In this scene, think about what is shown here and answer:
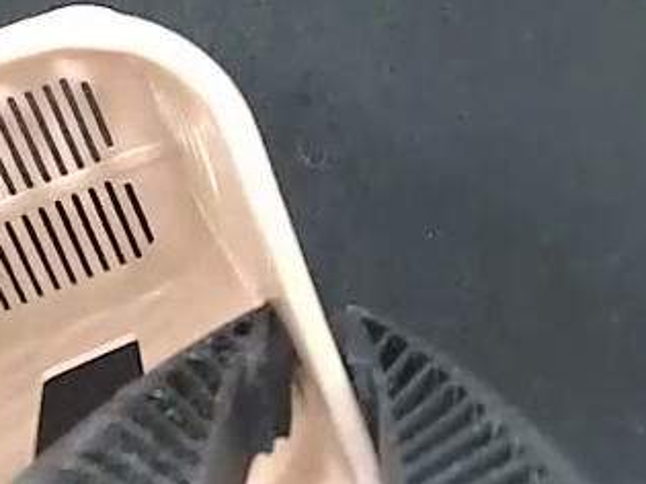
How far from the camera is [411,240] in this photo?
0.289 m

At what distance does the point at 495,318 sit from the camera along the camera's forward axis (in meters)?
0.287

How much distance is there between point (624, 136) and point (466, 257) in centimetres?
6.8

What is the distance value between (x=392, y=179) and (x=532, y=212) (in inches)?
1.80

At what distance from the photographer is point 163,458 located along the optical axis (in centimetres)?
9.9

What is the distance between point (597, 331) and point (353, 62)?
115 millimetres

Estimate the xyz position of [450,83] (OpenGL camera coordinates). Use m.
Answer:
(0.041, 0.052, -0.300)

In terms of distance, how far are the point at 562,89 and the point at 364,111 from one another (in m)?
0.067

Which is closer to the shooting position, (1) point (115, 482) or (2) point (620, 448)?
(1) point (115, 482)

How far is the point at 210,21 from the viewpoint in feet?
0.969

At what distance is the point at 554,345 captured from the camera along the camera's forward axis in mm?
287

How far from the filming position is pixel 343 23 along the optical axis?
0.300 metres

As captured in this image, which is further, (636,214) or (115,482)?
(636,214)

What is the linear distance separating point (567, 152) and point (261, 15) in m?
0.109

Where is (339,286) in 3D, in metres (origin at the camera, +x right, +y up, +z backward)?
(0.005, -0.013, -0.285)

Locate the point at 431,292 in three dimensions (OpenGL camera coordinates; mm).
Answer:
(33, -15, -287)

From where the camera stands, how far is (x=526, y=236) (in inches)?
11.49

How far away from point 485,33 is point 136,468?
238 millimetres

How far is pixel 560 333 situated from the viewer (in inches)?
11.34

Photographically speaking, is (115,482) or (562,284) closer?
(115,482)

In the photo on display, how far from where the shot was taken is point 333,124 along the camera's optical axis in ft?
0.962
